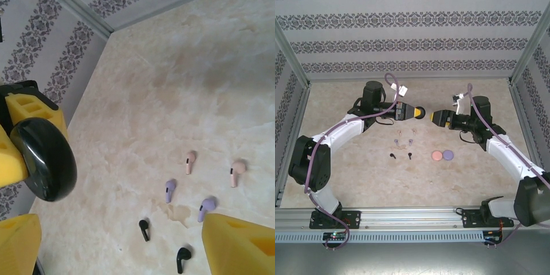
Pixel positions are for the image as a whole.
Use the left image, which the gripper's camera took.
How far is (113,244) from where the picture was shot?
394 millimetres

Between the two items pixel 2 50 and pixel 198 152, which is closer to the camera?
pixel 198 152

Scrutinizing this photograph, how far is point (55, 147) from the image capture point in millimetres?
110

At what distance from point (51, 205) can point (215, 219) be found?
60.8 centimetres

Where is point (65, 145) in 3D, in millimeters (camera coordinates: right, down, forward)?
(-37, 4, 115)

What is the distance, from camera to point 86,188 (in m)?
0.52

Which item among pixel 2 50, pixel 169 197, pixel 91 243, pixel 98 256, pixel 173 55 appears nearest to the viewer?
pixel 169 197

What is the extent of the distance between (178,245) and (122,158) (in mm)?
209

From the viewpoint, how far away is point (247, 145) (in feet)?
0.99

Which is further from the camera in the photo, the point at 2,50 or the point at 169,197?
the point at 2,50

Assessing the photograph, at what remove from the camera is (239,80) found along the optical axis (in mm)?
347

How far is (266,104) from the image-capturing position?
30.4 cm

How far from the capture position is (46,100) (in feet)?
0.53

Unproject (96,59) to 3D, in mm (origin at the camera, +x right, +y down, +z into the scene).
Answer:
(-154, -290, 836)

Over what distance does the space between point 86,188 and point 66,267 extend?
0.17 m

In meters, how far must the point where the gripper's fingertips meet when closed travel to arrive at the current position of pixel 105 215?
0.37

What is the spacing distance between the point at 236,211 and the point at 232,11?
34.4 cm

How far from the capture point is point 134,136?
471mm

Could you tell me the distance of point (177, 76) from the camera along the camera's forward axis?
1.469 ft

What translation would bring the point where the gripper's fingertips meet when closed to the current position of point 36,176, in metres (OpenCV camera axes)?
(-0.045, -0.017, 0.019)

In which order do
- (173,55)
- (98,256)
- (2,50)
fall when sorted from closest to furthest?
(98,256)
(173,55)
(2,50)

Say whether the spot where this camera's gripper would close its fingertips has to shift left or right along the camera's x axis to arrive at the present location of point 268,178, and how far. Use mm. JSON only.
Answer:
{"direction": "right", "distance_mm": 157}

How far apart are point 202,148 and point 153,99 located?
0.17 metres

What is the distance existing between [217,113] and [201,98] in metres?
0.05

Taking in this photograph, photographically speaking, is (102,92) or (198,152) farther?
(102,92)

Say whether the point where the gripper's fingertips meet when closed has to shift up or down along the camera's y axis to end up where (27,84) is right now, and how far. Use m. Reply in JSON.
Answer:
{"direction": "up", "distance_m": 0.084}

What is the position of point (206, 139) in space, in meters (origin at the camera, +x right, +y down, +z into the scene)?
(0.103, 0.003, 0.347)
